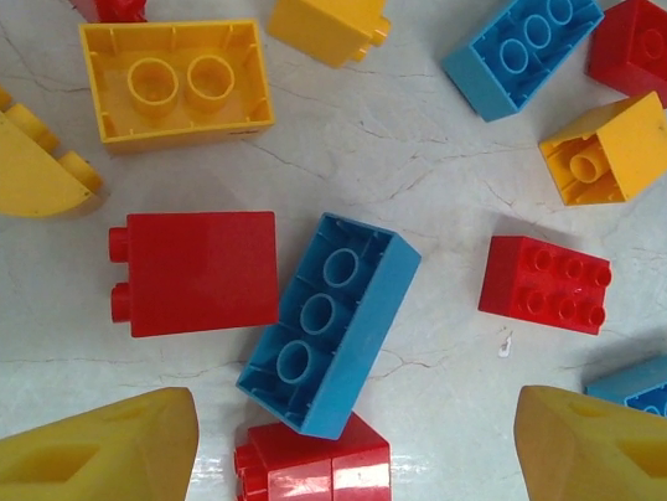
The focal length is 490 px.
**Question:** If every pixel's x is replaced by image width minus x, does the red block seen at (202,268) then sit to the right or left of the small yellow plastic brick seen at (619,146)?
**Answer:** Right.

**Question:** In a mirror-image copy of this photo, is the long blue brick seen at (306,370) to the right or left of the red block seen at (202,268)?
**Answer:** Left.

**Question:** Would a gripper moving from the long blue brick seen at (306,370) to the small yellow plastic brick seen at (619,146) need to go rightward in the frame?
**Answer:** Yes.

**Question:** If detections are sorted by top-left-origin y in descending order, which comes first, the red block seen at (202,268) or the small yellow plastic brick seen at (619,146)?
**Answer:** The red block.

